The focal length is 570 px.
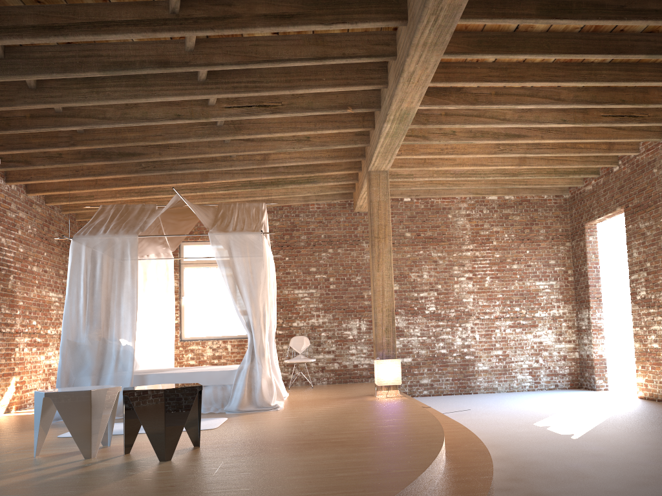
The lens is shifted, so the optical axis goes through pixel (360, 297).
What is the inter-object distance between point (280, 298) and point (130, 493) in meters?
7.36

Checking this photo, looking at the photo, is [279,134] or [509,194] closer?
[279,134]

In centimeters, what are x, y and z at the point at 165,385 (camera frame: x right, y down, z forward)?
(-146, 66, 430)

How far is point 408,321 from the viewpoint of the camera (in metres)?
10.5

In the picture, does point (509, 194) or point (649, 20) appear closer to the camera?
point (649, 20)

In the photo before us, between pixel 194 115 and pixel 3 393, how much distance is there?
4.52m

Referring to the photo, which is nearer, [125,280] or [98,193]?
[125,280]

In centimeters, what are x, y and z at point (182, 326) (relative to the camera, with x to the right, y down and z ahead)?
(-316, 52, 1019)

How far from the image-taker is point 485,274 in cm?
1069

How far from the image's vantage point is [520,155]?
8.44 m

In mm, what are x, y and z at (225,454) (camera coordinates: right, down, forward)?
(-935, 1106, 3996)

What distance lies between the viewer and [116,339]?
657cm

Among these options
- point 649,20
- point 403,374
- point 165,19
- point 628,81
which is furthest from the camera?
point 403,374

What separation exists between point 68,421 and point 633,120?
23.6 ft

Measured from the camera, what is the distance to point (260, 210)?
24.8 ft

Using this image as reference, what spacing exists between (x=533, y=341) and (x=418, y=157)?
4.42 meters

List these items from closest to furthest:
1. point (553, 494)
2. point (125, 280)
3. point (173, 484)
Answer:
point (173, 484) < point (553, 494) < point (125, 280)

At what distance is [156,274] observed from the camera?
8.45 meters

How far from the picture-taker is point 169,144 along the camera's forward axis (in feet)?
24.2

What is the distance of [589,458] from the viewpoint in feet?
15.7

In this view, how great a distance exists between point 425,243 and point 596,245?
3.08m

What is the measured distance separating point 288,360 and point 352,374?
1.33 metres

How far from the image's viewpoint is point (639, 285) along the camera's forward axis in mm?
8679
